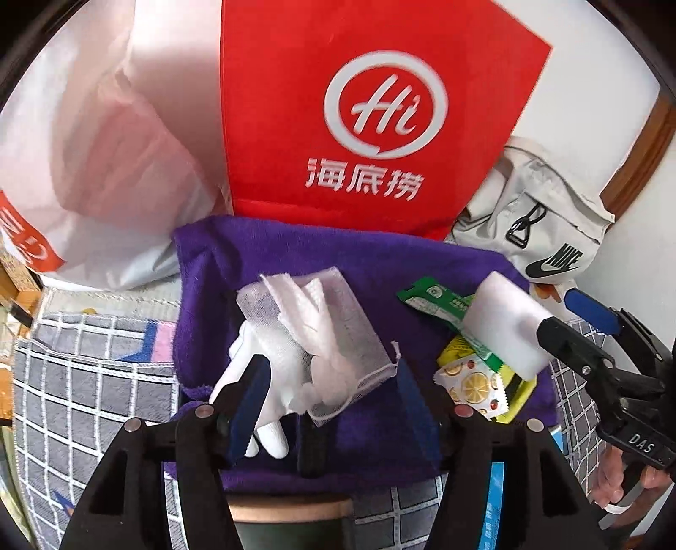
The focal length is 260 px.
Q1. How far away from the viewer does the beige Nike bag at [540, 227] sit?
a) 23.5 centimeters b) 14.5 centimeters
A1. a

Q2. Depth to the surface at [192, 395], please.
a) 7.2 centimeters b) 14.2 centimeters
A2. b

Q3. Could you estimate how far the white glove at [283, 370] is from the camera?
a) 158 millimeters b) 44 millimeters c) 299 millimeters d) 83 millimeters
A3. a

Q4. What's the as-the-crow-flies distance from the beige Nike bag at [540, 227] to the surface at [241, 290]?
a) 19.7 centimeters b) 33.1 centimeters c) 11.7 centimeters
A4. b

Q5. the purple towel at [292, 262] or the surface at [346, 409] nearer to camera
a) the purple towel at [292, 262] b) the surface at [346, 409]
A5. b

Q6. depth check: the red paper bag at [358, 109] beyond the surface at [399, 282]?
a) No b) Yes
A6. a

